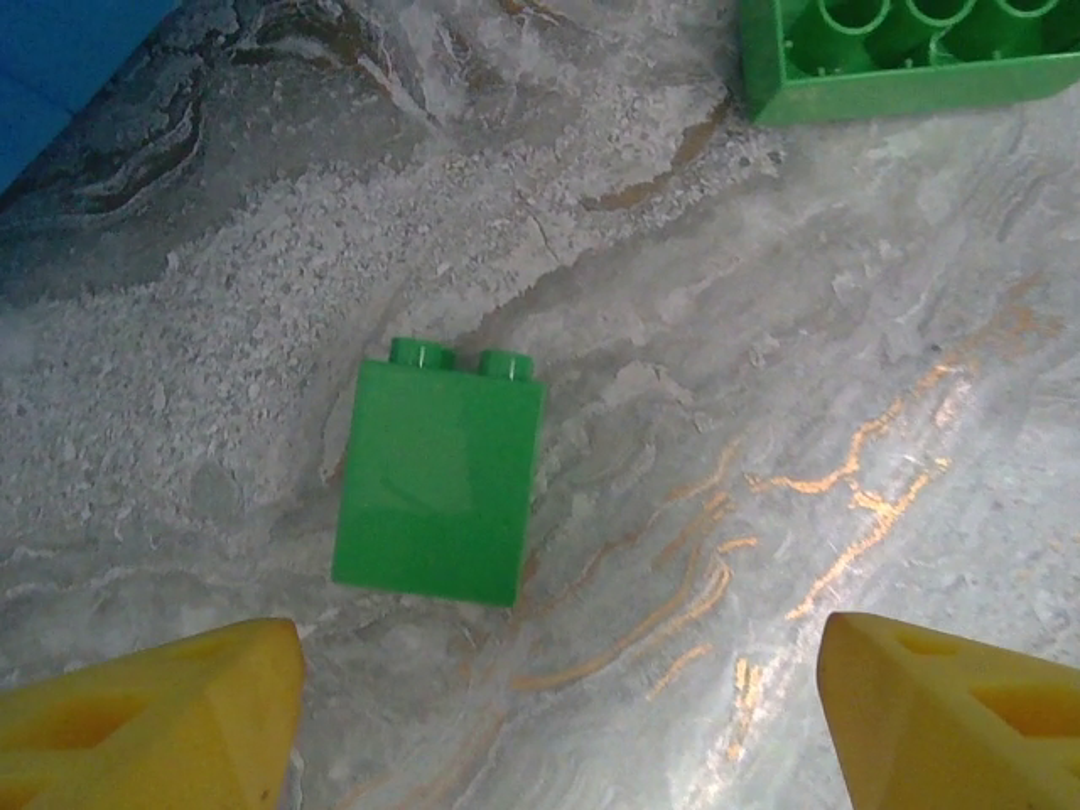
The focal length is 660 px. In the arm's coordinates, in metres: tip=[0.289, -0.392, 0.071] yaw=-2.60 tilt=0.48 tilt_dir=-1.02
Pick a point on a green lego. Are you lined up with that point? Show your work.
Green lego: pixel (441, 459)
Going straight down, the gripper lands at: (558, 576)
Error right in the image ≈ -0.020 m
Error up in the image ≈ 0.027 m
Image right, in the arm's axes = (cos(yaw), sin(yaw)) = (cos(-2.60), sin(-2.60)) = (-0.857, -0.516)
Image up, in the arm's axes = (-sin(yaw), cos(yaw)) = (0.516, -0.857)
Move = error right · image right + error up · image up = -0.020 · (-0.857, -0.516) + 0.027 · (0.516, -0.857) = (0.031, -0.013) m
New position = tip + move = (0.289, -0.392) + (0.031, -0.013) = (0.320, -0.405) m
Distance to move = √(0.031² + (-0.013)²) = 0.034 m
Lined up (within 0.02 m)? 0.034 ≥ 0.02, so no
